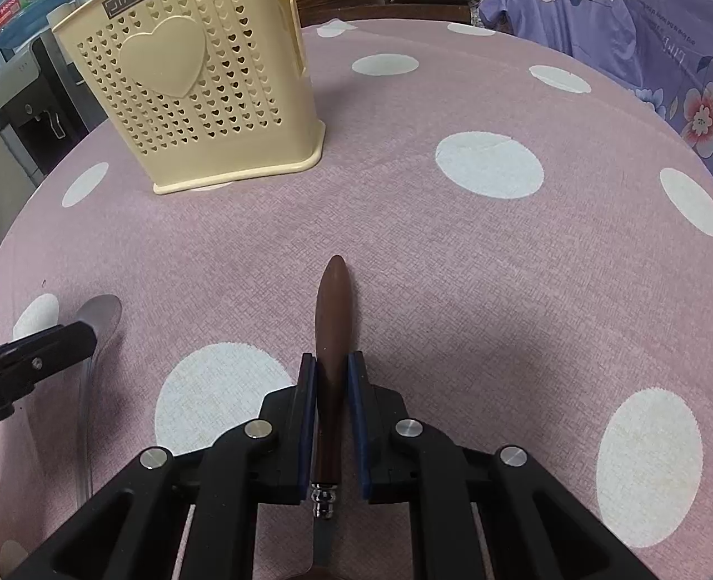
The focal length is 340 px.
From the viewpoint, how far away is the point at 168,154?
19.4cm

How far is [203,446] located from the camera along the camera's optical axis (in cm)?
12.0

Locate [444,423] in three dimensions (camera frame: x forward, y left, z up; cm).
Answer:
(11.7, -3.3, -4.9)

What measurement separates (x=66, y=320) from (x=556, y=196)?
0.319m

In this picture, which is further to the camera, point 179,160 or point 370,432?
point 179,160

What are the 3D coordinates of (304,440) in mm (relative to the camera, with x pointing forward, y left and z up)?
(82, 13, -39)

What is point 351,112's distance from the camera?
243 mm

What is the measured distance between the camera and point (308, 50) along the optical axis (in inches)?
14.10

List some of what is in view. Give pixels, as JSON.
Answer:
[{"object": "purple flowered cloth", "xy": [665, 56]}]

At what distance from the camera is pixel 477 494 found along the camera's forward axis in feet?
0.224

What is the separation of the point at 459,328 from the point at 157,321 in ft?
0.485

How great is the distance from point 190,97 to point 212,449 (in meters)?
0.183

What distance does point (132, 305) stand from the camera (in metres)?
0.166

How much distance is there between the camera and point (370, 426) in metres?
0.085

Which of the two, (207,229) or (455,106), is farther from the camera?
(455,106)

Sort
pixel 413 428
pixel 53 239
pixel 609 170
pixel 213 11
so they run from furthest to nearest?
pixel 53 239 → pixel 609 170 → pixel 213 11 → pixel 413 428

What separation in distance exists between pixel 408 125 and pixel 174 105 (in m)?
0.159

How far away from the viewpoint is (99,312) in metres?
0.166
